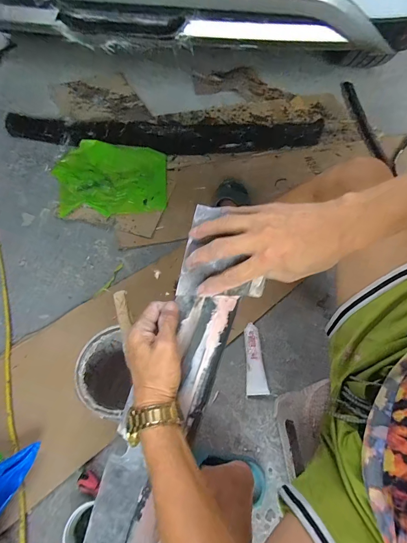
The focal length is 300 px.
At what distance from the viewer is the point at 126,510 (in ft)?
1.302

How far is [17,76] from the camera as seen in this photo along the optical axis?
4.695ft

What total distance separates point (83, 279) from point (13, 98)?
106.4cm

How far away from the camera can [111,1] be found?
66.9 centimetres

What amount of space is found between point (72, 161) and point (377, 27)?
36.23 inches

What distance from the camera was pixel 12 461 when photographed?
0.591m

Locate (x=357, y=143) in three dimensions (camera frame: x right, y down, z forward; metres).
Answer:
(0.597, -0.495, 1.172)

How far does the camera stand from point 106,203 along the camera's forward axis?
966mm

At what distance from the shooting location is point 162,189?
102.2 cm

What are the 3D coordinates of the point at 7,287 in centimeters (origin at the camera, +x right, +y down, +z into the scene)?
(-53.8, 4.5, 83.2)

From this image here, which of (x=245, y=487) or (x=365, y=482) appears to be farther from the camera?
(x=245, y=487)

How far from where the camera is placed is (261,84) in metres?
1.360

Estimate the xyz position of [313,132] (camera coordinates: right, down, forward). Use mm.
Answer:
(429, -545, 1186)

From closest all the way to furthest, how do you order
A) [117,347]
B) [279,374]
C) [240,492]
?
[240,492] < [117,347] < [279,374]

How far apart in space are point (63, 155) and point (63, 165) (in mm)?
85

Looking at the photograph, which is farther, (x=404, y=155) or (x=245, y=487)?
(x=404, y=155)

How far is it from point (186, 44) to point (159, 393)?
77.6cm

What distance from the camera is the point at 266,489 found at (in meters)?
0.618

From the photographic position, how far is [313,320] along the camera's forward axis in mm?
806

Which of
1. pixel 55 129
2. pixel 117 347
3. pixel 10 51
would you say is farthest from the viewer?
pixel 10 51

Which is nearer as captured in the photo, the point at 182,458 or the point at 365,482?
the point at 182,458

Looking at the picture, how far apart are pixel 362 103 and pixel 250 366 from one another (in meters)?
1.289

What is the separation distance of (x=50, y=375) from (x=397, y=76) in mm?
1840
